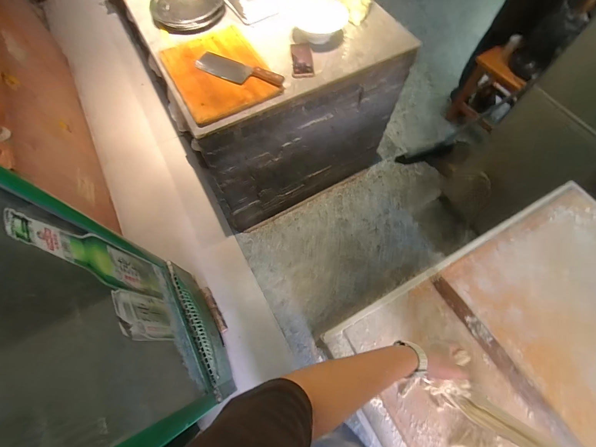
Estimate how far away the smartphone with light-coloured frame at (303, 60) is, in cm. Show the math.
Endpoints: (300, 43), (303, 77)
Real size: about 12.4 cm
Size in pixels = sqrt((303 - 300)^2 + (77 - 43)^2) = 34 px
Focal length: about 270 px
Depth = focal length * real size / size in pixels = 270 * 12.4 / 34 = 98.5 cm
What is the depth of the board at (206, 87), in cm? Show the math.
Endpoints: (177, 90), (260, 56)
Real size: about 31.4 cm
Size in pixels = sqrt((260 - 177)^2 + (90 - 56)^2) = 90 px
Depth = focal length * real size / size in pixels = 270 * 31.4 / 90 = 94.2 cm
